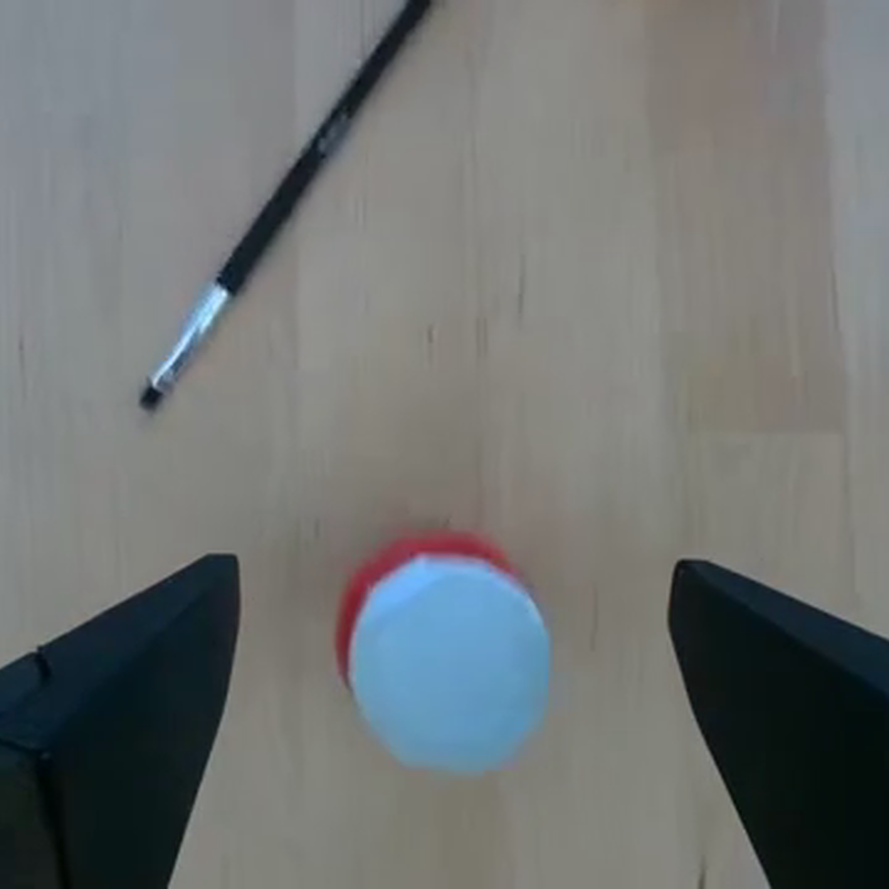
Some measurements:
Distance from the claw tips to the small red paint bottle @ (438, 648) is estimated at 0.9cm.
